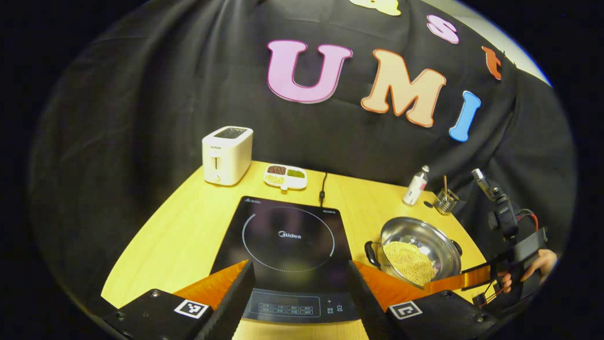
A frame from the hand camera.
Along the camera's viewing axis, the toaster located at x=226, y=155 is 19 inches out.
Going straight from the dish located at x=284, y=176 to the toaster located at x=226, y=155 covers 9 inches.
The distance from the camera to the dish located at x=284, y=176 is 26 inches.
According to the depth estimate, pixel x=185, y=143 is 29 inches from the camera.
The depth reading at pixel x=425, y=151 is 28 inches.
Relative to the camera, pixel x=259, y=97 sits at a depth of 27 inches.
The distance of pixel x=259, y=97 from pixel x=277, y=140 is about 8 inches.
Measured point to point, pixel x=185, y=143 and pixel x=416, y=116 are 40 inches apart.
